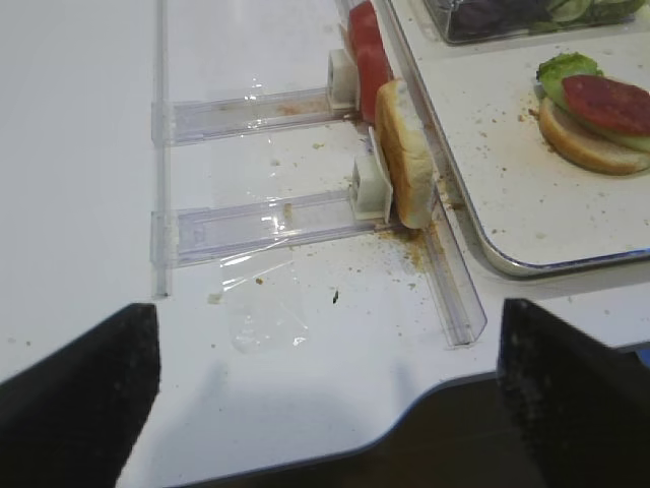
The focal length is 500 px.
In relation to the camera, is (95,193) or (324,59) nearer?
(95,193)

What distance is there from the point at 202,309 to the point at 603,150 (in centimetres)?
28.3

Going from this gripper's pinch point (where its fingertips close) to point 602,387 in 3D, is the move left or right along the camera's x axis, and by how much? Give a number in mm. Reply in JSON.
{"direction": "right", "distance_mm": 42}

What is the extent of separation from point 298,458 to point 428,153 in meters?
0.168

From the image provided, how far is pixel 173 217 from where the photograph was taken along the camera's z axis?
1.089 feet

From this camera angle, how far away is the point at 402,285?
0.304 meters

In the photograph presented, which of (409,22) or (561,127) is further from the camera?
(409,22)

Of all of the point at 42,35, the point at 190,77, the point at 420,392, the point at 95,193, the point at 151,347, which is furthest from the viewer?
the point at 42,35

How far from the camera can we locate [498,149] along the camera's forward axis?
36.0cm

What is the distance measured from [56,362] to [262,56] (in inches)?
14.65

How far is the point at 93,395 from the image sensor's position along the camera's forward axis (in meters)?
0.088

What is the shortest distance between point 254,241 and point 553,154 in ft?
0.719

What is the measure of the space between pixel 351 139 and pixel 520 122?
0.127 m

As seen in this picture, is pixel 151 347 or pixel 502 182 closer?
pixel 151 347

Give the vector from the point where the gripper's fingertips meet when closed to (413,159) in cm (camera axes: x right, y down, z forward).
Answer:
(4.4, -5.9, 13.7)

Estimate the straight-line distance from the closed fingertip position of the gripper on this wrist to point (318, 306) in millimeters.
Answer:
177

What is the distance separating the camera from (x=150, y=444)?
25.5 centimetres

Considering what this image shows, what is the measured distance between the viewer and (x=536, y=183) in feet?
1.125

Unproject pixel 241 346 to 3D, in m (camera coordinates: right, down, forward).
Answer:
(-0.048, 0.072, 0.283)

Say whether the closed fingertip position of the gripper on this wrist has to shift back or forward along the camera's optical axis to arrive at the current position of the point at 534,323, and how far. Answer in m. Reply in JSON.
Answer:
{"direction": "back", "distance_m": 0.020}

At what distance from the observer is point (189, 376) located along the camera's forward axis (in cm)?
27.4

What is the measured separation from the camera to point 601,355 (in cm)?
8.8

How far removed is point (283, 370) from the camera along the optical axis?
0.905 feet

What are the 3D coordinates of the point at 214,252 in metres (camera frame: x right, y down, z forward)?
(-0.071, 0.021, 0.317)

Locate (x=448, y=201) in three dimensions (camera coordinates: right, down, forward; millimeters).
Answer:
(83, -12, 338)

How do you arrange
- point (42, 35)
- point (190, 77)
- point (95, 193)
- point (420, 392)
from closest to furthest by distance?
1. point (420, 392)
2. point (95, 193)
3. point (190, 77)
4. point (42, 35)

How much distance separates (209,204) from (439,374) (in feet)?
0.596
